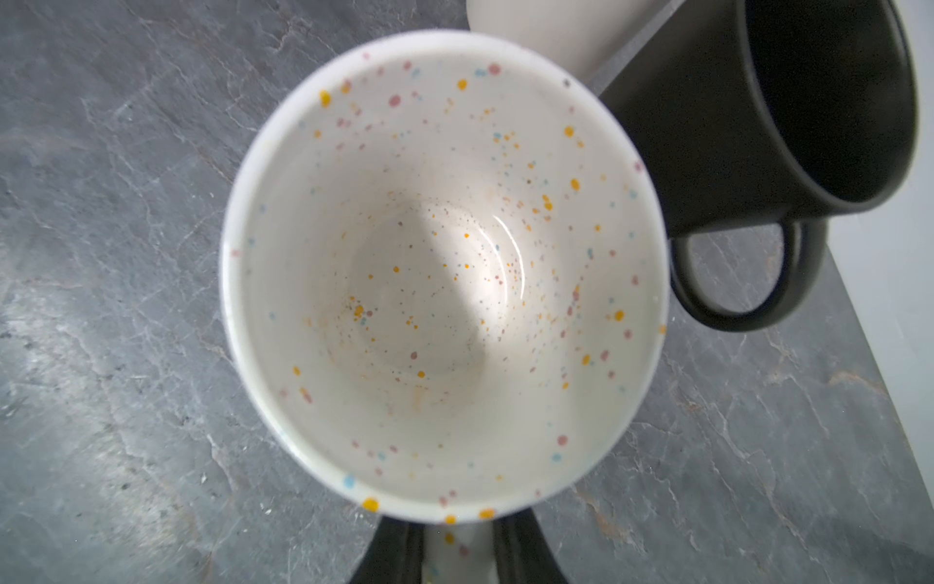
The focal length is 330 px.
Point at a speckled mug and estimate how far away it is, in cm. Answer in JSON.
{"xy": [445, 260], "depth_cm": 12.4}
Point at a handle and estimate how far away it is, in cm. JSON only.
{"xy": [802, 234], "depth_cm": 10.7}
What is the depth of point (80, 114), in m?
0.124
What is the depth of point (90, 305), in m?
0.121
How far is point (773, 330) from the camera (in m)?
0.232
